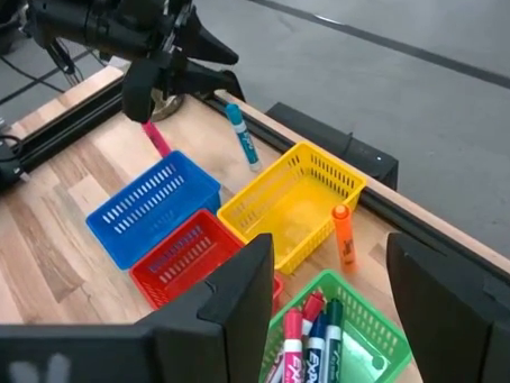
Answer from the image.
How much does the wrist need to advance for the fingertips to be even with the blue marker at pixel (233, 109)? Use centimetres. 37.1 cm
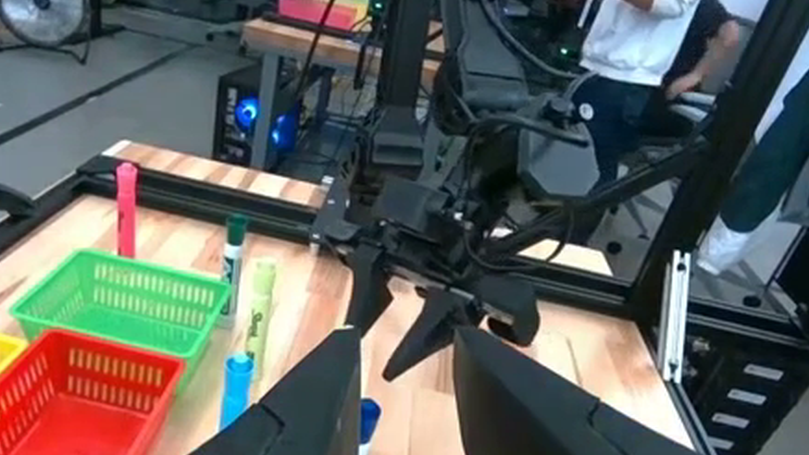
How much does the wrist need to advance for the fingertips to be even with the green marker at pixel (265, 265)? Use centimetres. 35.3 cm
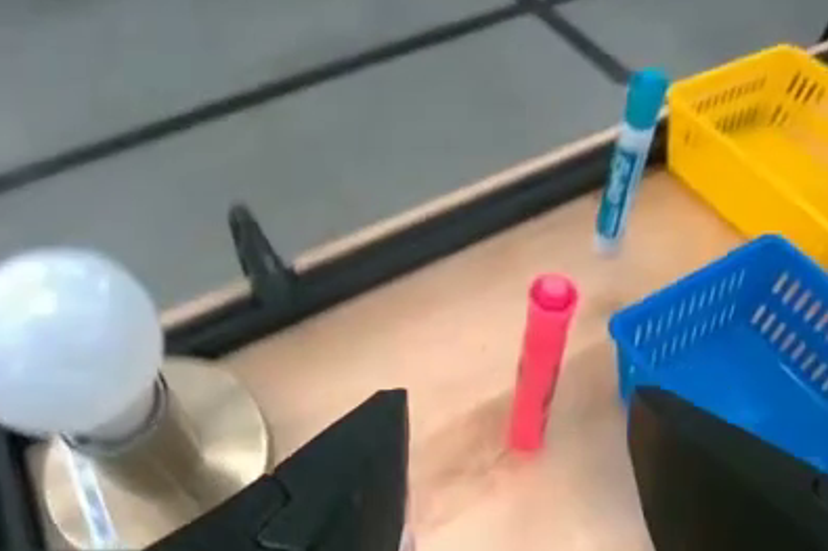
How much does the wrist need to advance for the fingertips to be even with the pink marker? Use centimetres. 13.0 cm
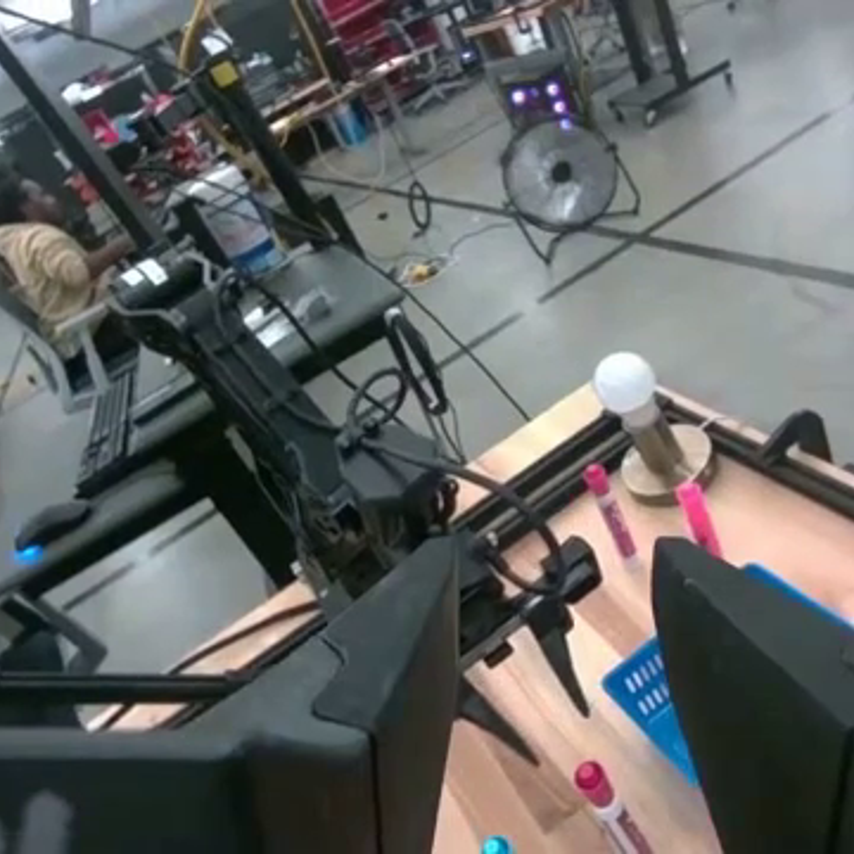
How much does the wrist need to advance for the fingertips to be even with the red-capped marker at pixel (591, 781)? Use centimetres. 24.3 cm
